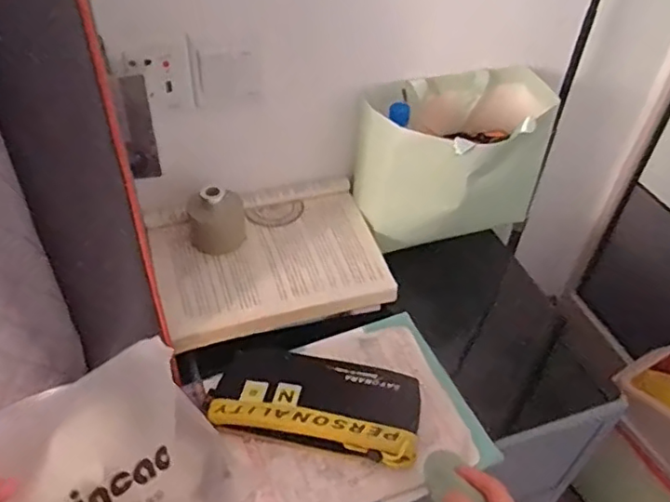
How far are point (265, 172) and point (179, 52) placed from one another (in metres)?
0.201

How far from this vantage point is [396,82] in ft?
2.500

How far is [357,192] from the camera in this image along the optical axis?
31.76 inches

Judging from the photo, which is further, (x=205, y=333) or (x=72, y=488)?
(x=205, y=333)

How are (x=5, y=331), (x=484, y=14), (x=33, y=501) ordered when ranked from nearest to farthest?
(x=33, y=501) < (x=5, y=331) < (x=484, y=14)

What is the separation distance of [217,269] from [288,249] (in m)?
0.094

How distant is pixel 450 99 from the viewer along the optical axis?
31.26 inches

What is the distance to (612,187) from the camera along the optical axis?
1065 mm

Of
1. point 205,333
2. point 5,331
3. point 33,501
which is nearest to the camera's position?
point 33,501

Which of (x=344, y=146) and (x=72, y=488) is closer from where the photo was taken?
(x=72, y=488)

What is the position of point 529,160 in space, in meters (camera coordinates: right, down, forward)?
(0.258, -0.121, 0.779)

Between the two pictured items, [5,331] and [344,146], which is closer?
[5,331]

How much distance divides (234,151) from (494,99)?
1.225 ft

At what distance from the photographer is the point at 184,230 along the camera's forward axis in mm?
757

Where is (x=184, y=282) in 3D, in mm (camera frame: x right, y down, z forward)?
(-180, 37, 704)

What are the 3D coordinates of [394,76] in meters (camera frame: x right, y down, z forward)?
(0.076, -0.226, 0.758)

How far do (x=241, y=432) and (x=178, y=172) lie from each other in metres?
0.332

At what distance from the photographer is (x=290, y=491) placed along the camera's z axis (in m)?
0.563

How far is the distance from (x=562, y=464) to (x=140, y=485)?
21.13 inches

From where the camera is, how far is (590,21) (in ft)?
2.463

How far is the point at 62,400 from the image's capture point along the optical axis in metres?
0.463

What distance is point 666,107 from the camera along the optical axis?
0.942 metres

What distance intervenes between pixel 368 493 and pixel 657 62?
774mm
